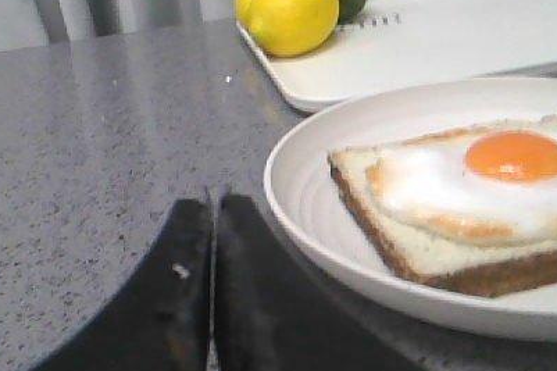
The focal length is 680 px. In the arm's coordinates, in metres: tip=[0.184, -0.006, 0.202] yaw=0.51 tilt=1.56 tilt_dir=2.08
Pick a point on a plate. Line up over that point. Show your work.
Plate: at (325, 224)
Going straight down, the gripper lands: below the picture
Offset right in the picture ≈ 0.048 m
Offset up in the picture ≈ 0.167 m
Picture right, in the arm's axes = (cos(yaw), sin(yaw)) = (cos(0.51), sin(0.51)) = (0.873, 0.488)
Picture up, in the arm's axes = (-sin(yaw), cos(yaw)) = (-0.488, 0.873)
Move = offset right × picture right + offset up × picture up = 0.048 × (0.873, 0.488) + 0.167 × (-0.488, 0.873) = (-0.040, 0.169) m
Goal = tip + move = (0.184, -0.006) + (-0.040, 0.169) = (0.144, 0.163) m
Length of the move = √((-0.040)² + 0.169²) = 0.174 m
Already lined up (within 0.02 m)? 0.174 ≥ 0.02, so no
